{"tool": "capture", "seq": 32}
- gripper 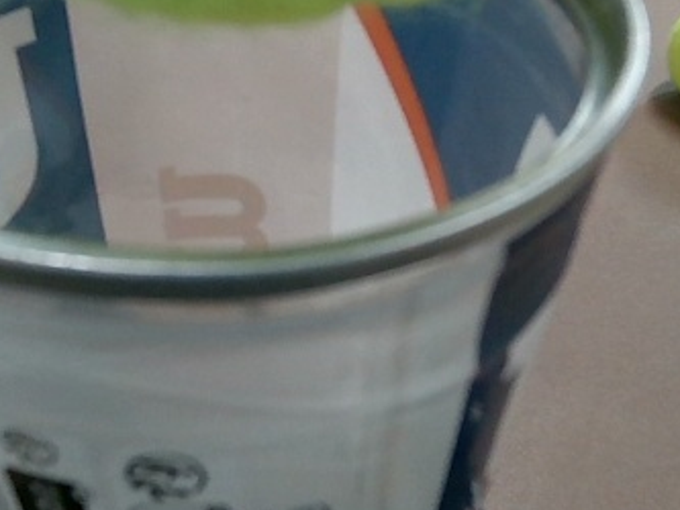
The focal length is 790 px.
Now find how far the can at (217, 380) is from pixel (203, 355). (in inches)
0.1 in
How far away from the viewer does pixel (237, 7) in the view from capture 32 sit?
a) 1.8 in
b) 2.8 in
b) 2.8 in
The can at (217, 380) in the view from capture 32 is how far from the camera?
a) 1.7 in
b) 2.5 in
b) 2.5 in
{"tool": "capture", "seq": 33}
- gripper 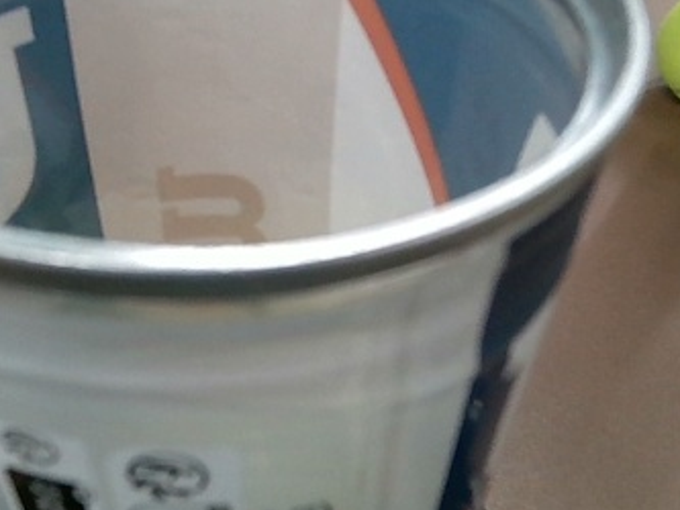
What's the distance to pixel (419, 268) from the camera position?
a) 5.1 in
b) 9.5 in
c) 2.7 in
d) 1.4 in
c) 2.7 in
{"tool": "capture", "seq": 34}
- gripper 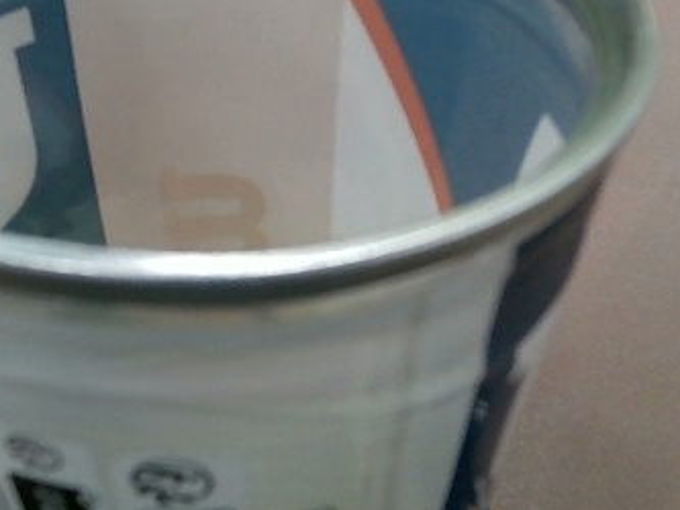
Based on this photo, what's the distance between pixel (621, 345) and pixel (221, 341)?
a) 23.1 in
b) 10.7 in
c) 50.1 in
b) 10.7 in
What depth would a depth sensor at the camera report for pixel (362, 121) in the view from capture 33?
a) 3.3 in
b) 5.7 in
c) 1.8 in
b) 5.7 in
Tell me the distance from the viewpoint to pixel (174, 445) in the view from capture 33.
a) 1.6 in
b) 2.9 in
b) 2.9 in
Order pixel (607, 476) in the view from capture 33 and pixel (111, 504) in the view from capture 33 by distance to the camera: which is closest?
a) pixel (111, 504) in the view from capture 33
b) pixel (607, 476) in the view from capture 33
a) pixel (111, 504) in the view from capture 33
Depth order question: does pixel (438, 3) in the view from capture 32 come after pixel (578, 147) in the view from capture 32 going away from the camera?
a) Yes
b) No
a) Yes
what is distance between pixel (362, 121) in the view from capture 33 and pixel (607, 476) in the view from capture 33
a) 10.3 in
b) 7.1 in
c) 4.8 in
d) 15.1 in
b) 7.1 in
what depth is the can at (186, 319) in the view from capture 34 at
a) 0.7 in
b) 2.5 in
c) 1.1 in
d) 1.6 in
b) 2.5 in
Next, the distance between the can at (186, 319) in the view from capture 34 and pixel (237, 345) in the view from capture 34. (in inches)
0.2 in
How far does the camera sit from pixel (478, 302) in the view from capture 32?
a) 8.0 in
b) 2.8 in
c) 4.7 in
b) 2.8 in
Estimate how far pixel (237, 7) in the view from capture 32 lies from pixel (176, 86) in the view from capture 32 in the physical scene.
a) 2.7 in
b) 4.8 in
a) 2.7 in
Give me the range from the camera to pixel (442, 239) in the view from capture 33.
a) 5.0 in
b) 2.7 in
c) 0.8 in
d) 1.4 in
b) 2.7 in
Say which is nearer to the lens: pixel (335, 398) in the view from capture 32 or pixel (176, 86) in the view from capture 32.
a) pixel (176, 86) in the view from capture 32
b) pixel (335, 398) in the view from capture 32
b) pixel (335, 398) in the view from capture 32
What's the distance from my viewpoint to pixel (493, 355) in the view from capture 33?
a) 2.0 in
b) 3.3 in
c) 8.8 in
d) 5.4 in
b) 3.3 in
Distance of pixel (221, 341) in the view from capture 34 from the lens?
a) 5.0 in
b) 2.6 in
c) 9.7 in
b) 2.6 in
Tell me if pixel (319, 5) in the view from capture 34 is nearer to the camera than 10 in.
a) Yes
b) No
a) Yes
